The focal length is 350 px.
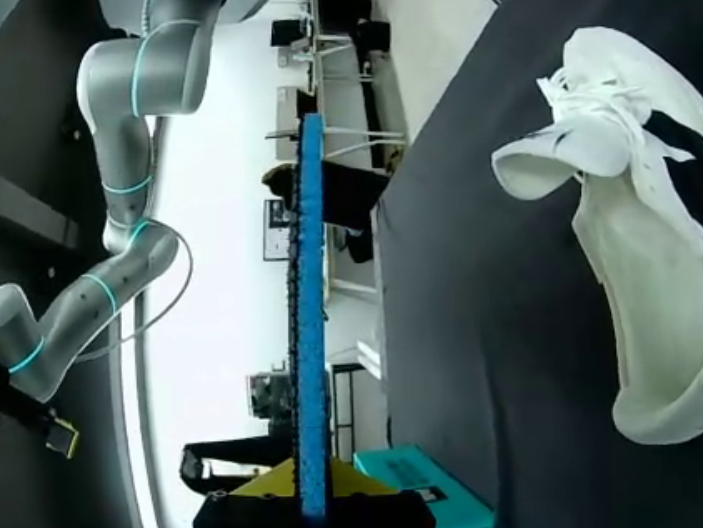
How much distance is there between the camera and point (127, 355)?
252.2 cm

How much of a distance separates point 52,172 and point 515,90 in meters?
3.633

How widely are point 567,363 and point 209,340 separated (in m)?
3.157

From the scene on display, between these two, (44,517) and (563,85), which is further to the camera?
(44,517)

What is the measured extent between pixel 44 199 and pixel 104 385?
183.5cm

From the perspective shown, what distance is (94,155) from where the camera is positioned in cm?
282.1

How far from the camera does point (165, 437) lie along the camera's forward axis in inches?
107.38

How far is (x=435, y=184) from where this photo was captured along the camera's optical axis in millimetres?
625

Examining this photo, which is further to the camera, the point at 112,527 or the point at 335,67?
the point at 335,67

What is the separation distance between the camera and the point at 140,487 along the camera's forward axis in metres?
2.213

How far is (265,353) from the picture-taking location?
3043mm

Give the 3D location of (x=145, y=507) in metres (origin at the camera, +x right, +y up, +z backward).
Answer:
(-1.835, -2.127, -2.189)

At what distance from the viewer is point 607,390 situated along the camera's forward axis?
0.768 feet

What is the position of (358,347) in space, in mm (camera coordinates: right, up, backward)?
(70, -728, -3032)

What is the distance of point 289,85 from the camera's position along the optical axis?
3.691m

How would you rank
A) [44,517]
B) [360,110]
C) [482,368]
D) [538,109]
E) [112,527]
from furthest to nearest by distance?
1. [360,110]
2. [112,527]
3. [44,517]
4. [482,368]
5. [538,109]

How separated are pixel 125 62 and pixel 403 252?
0.677 meters

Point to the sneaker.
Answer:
[668,300]

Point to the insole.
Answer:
(314, 300)
